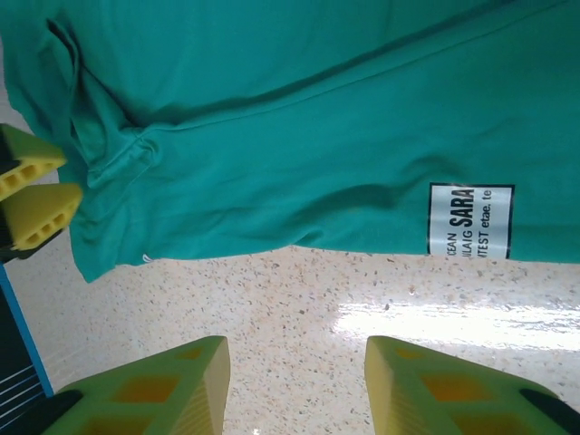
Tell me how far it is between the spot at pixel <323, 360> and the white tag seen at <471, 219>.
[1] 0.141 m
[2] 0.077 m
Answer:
1
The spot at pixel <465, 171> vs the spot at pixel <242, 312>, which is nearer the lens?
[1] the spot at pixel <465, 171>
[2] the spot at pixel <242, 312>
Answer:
1
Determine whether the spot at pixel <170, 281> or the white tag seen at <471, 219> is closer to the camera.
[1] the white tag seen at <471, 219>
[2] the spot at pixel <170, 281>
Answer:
1
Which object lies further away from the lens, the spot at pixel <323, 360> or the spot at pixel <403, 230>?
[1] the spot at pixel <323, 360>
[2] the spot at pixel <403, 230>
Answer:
1
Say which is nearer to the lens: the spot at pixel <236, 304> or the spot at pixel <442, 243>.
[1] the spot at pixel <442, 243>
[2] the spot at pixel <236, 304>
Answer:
1
